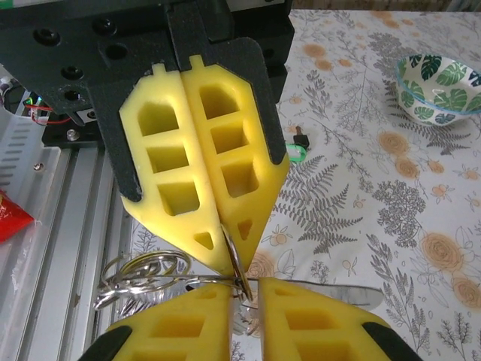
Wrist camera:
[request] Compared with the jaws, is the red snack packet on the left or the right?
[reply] left
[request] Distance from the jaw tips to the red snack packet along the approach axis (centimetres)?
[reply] 15.9
